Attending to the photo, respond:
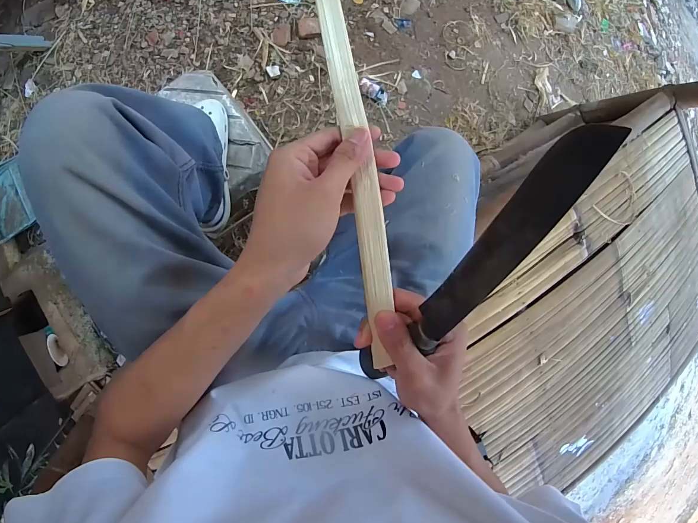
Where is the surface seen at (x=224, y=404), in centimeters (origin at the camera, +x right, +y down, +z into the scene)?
(-10.6, 12.6, 28.8)

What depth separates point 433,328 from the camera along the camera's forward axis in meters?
0.26

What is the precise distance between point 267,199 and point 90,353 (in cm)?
114.5

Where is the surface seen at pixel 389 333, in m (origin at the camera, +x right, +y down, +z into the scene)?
(0.030, 0.053, 0.262)

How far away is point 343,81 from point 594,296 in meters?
0.64

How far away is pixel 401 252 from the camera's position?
429 millimetres

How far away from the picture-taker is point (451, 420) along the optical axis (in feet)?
0.96

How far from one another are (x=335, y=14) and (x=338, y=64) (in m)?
0.05

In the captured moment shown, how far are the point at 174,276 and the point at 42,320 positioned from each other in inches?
47.56

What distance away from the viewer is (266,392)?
32.1 cm

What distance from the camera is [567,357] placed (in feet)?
2.02

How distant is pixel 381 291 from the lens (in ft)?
0.88

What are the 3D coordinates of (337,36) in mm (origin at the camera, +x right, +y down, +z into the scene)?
(-6, -179, 251)

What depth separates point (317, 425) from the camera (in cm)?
30.9

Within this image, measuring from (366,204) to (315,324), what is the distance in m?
0.17

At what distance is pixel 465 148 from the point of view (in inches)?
19.44

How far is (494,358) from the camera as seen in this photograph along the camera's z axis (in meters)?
0.58

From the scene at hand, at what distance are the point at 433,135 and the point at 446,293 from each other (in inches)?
12.23
